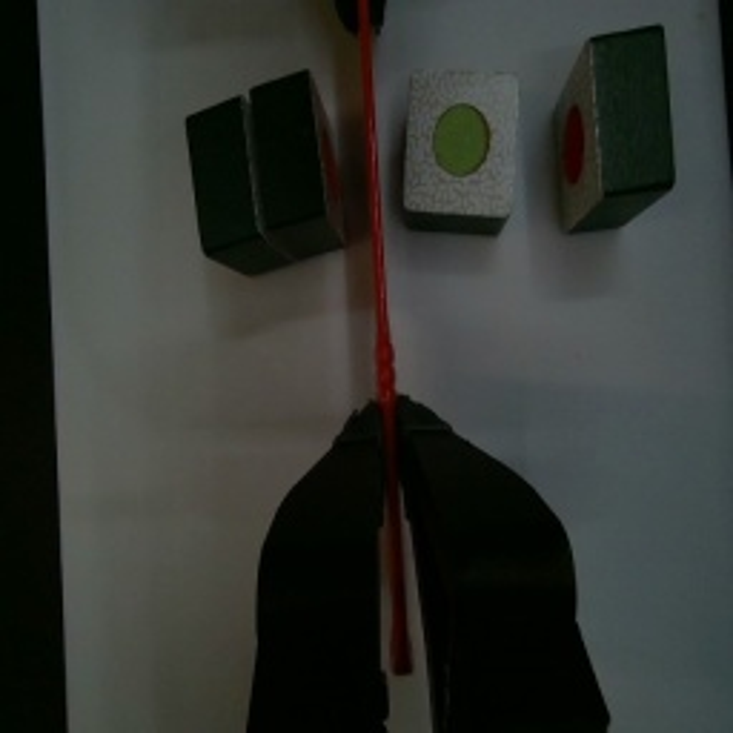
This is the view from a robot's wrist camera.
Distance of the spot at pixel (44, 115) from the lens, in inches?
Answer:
6.6 inches
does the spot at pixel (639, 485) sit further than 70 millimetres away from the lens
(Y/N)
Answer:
Y
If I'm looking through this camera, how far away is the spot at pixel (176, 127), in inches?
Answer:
6.3 inches
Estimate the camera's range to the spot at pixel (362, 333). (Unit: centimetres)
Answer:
15.2 centimetres
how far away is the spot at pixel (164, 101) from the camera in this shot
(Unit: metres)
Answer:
0.161 metres
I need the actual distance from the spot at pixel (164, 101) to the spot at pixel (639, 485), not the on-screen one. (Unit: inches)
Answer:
7.5 inches
